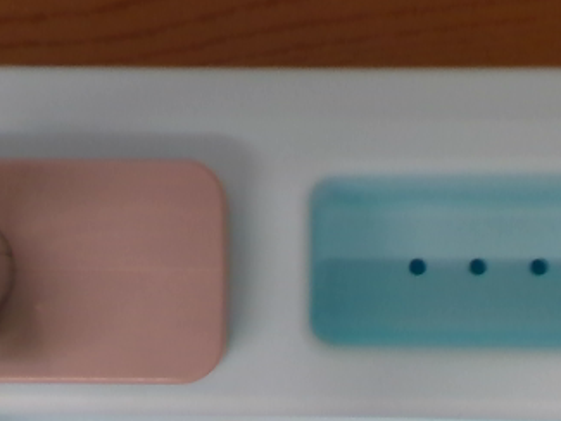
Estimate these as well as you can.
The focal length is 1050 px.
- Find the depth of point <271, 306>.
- It's about 24.5 cm away.
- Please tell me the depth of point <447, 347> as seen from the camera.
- Maybe 24.6 cm.
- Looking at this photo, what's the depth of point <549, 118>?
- 25.1 cm.
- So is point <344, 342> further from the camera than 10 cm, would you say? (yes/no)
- yes
